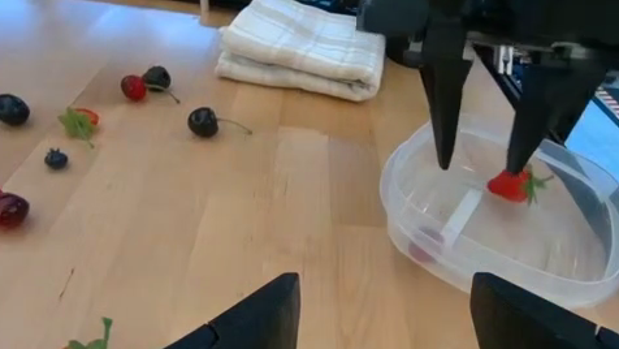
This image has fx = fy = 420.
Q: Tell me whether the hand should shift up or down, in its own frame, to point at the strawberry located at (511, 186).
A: Move down.
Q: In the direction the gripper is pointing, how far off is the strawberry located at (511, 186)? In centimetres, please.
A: 25.5 cm or so.
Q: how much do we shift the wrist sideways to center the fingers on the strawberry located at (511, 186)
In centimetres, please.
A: About 13.7 cm right.
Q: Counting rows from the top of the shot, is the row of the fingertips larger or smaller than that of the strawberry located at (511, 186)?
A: The row number is larger for the fingertips.
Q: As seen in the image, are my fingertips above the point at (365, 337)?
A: Yes.
